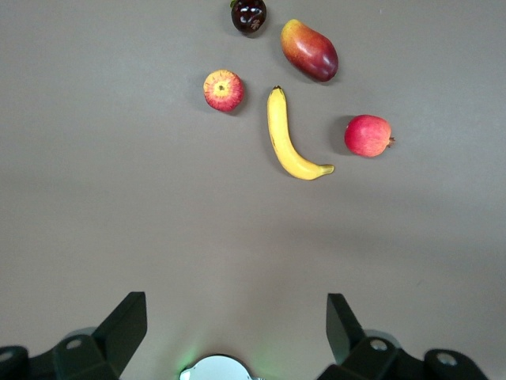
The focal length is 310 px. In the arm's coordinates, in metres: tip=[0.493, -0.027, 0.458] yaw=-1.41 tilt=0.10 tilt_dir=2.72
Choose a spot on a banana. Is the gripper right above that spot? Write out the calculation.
Banana: pixel (303, 169)
Going straight down, the gripper lands at: (262, 185)
Offset right in the picture ≈ 0.077 m
Offset up in the picture ≈ 0.034 m
Picture right, in the arm's axes = (cos(yaw), sin(yaw)) = (cos(-1.41), sin(-1.41)) = (0.160, -0.987)
Picture up, in the arm's axes = (-sin(yaw), cos(yaw)) = (0.987, 0.160)
Move = offset right × picture right + offset up × picture up = 0.077 × (0.160, -0.987) + 0.034 × (0.987, 0.160) = (0.046, -0.071) m
Goal = tip + move = (0.493, -0.027) + (0.046, -0.071) = (0.539, -0.098) m
Distance to move = √(0.046² + (-0.071)²) = 0.085 m
Lined up (within 0.02 m)? 0.085 ≥ 0.02, so no
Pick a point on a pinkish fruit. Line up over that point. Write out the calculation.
Pinkish fruit: pixel (224, 90)
Going straight down, the gripper lands at: (262, 185)
Offset right in the picture ≈ -0.062 m
Offset up in the picture ≈ 0.175 m
Picture right, in the arm's axes = (cos(yaw), sin(yaw)) = (cos(-1.41), sin(-1.41)) = (0.160, -0.987)
Picture up, in the arm's axes = (-sin(yaw), cos(yaw)) = (0.987, 0.160)
Move = offset right × picture right + offset up × picture up = -0.062 × (0.160, -0.987) + 0.175 × (0.987, 0.160) = (0.163, 0.089) m
Goal = tip + move = (0.493, -0.027) + (0.163, 0.089) = (0.656, 0.062) m
Distance to move = √(0.163² + 0.089²) = 0.186 m
Already lined up (within 0.02 m)? 0.186 ≥ 0.02, so no
